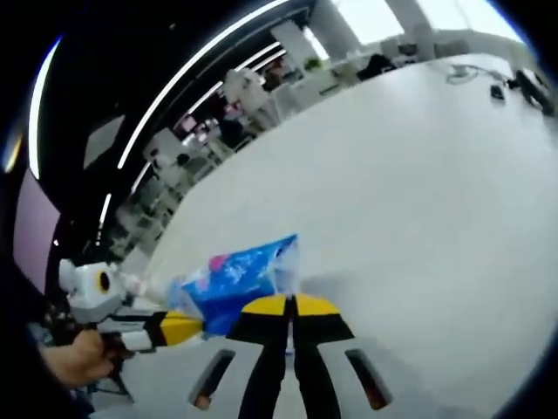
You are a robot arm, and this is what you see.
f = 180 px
Q1. Need the camera-distance difference: the spot at pixel (x=192, y=118) minus the spot at pixel (x=350, y=257). In millimeters, please.
A1. approx. 2603 millimetres

Q2. Tell me if the spot at pixel (x=233, y=209) is farther away than the spot at pixel (x=140, y=224).
A2. no

Q3. How much is the distance from the spot at pixel (x=380, y=196) to the spot at pixel (x=193, y=208)? In millimeters, please.
A3. approx. 752 millimetres

Q4. How far away does the spot at pixel (x=332, y=131) sit from the point where this was shot? In millimeters, please.
A4. approx. 447 millimetres

Q5. Compute the depth of the spot at pixel (x=380, y=196) in camera coordinates. In millimeters, please.
A5. approx. 226 millimetres

Q6. What's the distance from my viewpoint to the spot at pixel (x=193, y=208)? In millimeters, please.
A6. approx. 747 millimetres

